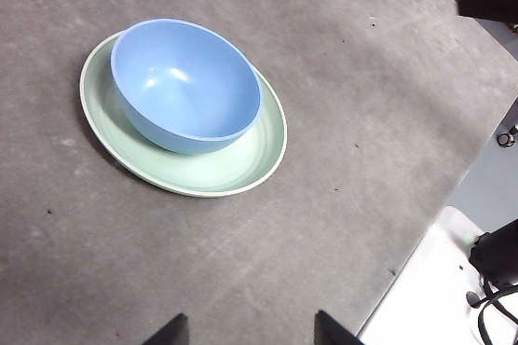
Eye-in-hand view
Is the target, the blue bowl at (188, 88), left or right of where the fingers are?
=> Left, no doubt.
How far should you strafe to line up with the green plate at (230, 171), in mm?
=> For the green plate at (230, 171): 23 millimeters left.
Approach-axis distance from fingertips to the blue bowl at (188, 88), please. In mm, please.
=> Around 354 millimeters forward.
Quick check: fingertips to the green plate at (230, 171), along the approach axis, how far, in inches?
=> 11.9 inches in the pointing direction.
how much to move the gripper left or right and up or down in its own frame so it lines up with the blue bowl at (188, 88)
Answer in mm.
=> It's 67 millimeters left and 49 millimeters up.
